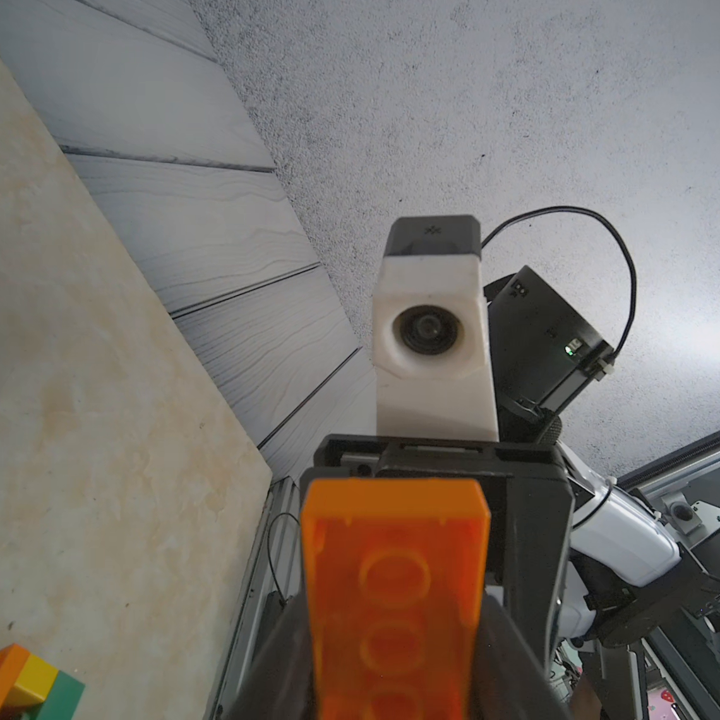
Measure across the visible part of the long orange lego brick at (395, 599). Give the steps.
Real span ≈ 2.9 cm
Edges: (308, 599), (481, 599)
Span in the image = 481 - 308 = 173 px
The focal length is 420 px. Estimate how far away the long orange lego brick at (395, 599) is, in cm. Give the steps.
Distance = focal length × real span / span in the image = 420 × 2.9 / 173 = 7.0 cm
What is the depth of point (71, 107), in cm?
50.2
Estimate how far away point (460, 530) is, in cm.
7.0
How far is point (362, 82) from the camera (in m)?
0.74
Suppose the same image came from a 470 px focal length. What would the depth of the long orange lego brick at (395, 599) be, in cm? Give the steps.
Distance = focal length × real span / span in the image = 470 × 2.9 / 173 = 7.9 cm
